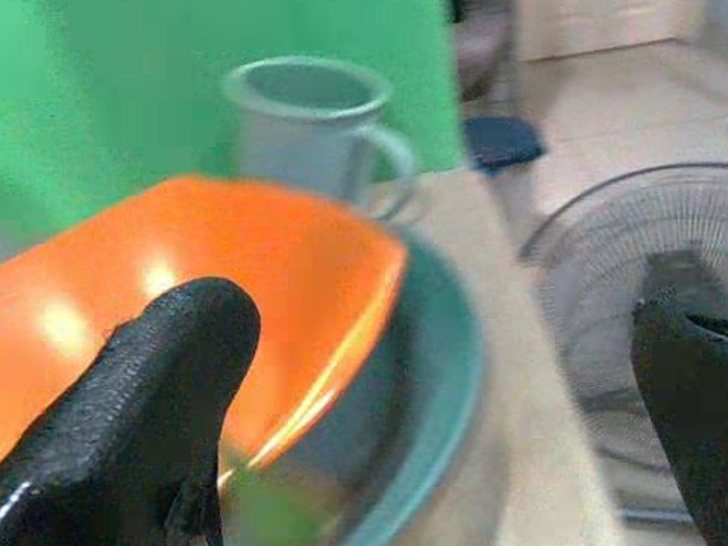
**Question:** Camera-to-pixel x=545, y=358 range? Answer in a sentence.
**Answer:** From the look of it, pixel x=545, y=358 is 26 cm from the camera.

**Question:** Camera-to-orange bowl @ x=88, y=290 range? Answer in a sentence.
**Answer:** From the look of it, the orange bowl @ x=88, y=290 is 29 cm from the camera.

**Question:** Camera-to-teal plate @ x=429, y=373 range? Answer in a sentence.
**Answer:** From the look of it, the teal plate @ x=429, y=373 is 22 cm from the camera.

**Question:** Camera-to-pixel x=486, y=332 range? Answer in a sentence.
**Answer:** From the look of it, pixel x=486, y=332 is 27 cm from the camera.

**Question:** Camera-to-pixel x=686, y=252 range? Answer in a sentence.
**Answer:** From the look of it, pixel x=686, y=252 is 76 cm from the camera.

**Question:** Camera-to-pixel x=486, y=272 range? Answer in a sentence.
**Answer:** From the look of it, pixel x=486, y=272 is 31 cm from the camera.

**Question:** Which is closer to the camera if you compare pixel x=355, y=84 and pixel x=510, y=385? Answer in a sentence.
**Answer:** Of pixel x=355, y=84 and pixel x=510, y=385, the lower depth value goes to pixel x=510, y=385.

